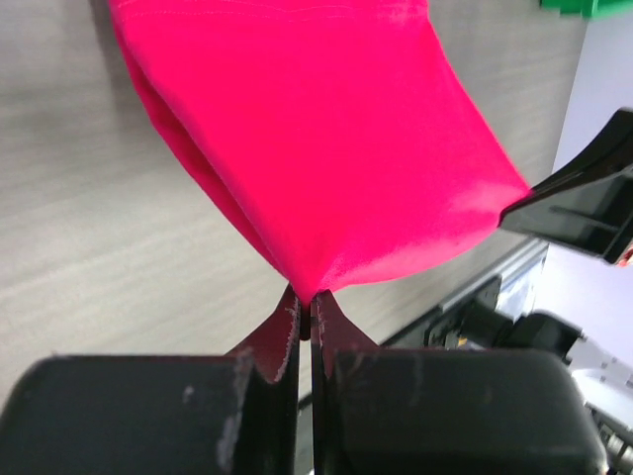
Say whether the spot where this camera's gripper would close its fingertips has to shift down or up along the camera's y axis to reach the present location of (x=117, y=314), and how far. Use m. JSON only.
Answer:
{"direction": "down", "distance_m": 0.029}

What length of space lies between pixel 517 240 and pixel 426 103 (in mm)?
493

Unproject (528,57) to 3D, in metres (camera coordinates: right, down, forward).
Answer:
(0.265, -0.228, 0.482)

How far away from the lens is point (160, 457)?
2.9cm

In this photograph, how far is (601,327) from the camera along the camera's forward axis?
747 millimetres

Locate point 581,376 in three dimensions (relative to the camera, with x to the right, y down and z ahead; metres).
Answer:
(0.316, 0.164, 0.460)

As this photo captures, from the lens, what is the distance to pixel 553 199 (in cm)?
26.7

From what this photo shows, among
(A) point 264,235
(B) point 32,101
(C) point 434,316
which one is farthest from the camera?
(C) point 434,316

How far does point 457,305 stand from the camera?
56.0cm

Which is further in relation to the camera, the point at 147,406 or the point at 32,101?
the point at 32,101

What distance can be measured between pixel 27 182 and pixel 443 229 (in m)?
0.22

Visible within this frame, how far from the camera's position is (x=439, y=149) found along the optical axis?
0.24 m

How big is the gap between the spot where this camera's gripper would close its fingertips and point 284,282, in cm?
18.8

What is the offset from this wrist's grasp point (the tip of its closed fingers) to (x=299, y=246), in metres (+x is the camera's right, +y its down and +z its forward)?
(-0.004, -0.015, 0.007)

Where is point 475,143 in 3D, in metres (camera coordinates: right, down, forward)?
(0.105, -0.064, 0.257)

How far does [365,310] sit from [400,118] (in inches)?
9.52

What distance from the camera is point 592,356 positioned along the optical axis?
0.47 meters

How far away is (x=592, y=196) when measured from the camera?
0.27m

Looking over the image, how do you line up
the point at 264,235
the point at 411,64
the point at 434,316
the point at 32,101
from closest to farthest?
1. the point at 264,235
2. the point at 32,101
3. the point at 411,64
4. the point at 434,316

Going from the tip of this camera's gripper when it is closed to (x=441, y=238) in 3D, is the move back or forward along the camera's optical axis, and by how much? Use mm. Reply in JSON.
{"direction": "forward", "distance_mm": 68}

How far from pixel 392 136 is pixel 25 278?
22.0cm

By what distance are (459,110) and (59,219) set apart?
25.5 cm

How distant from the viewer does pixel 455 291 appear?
1.841 feet

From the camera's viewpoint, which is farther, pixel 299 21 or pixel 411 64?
pixel 411 64

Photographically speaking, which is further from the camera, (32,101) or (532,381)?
(32,101)

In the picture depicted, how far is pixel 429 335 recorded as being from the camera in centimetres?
53.0

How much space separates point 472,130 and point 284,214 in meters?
0.16
